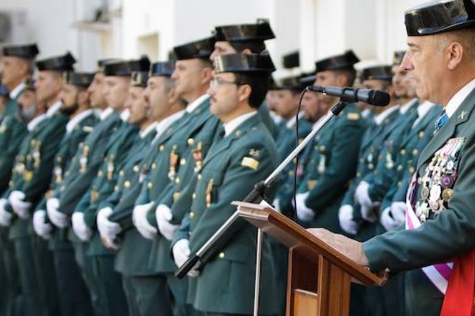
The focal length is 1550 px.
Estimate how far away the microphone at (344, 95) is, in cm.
579.7
